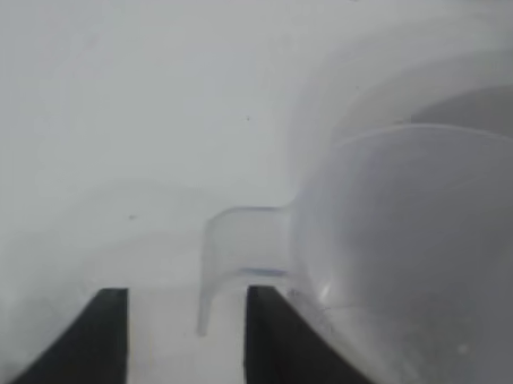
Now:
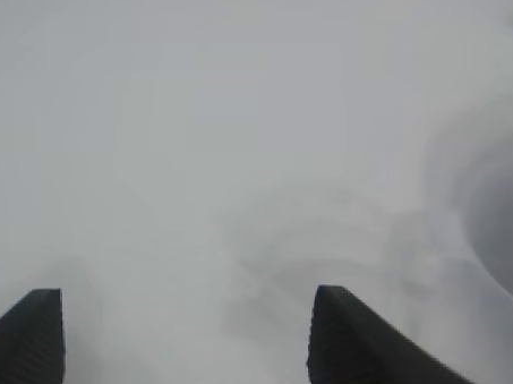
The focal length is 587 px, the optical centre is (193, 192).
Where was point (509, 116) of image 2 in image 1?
[400, 66]
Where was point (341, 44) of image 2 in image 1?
[194, 0]
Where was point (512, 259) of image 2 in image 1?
[433, 255]
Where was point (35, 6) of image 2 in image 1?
out of view
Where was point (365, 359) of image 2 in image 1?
on the gripper
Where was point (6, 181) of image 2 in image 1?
out of view
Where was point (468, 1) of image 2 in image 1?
out of view
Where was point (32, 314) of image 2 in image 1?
on the gripper
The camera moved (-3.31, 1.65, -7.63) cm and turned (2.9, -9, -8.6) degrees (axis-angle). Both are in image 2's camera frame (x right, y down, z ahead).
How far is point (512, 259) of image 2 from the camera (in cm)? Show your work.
In image 1: (433, 255)
Lens distortion: small
Corrected for the turn = (433, 255) rotated by (-2.9, 9, 8.6) degrees = (535, 337)
Shift in y = 337 - 259 = 78 px
Pixels from centre = 337 - 192 = 145 px
Depth = (focal length * move down - pixels from centre * move ahead) / shift = (587 * 1.65 - 145 * (-7.63)) / 78 = (968.55 - (-1106.35)) / 78 = 2074.9 / 78 = 26.6 cm
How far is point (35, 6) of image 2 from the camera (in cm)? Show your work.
In image 1: out of view, so can't triangulate
Estimated depth: about 43.6 cm
